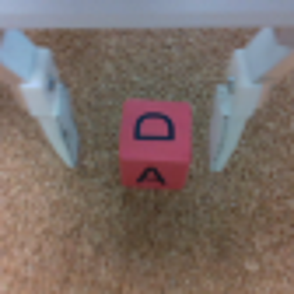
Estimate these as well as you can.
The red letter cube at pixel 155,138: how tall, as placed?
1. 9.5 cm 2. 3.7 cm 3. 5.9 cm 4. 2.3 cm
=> 2.
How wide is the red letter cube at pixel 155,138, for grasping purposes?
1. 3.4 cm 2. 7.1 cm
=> 1.
